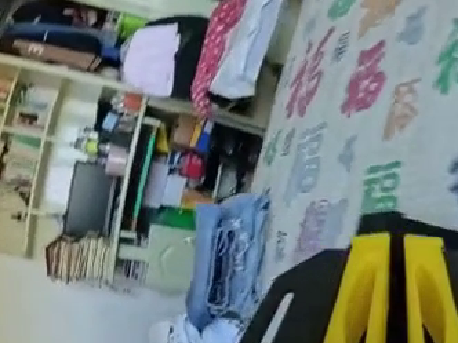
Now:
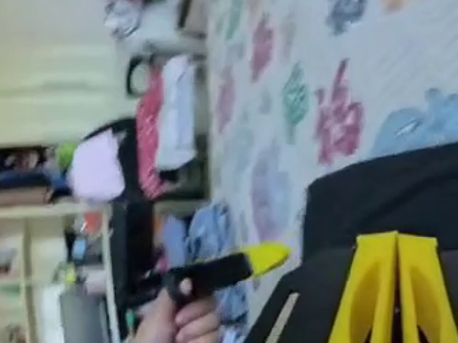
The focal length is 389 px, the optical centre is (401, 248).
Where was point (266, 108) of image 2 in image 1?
[348, 163]
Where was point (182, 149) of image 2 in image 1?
[243, 82]
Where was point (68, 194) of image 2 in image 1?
[115, 68]
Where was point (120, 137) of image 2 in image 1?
[185, 37]
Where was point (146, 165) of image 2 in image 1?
[202, 78]
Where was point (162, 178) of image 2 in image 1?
[212, 101]
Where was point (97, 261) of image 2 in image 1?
[123, 142]
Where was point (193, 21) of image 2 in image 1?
out of view
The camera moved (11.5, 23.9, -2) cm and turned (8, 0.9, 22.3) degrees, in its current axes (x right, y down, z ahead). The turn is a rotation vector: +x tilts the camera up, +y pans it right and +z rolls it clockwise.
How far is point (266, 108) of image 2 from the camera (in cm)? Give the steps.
In image 1: (348, 163)
Lens distortion: too large to triangulate
Depth ≈ 63.9 cm
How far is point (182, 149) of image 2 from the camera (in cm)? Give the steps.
In image 1: (243, 82)
Lens distortion: too large to triangulate
Depth ≈ 144.7 cm
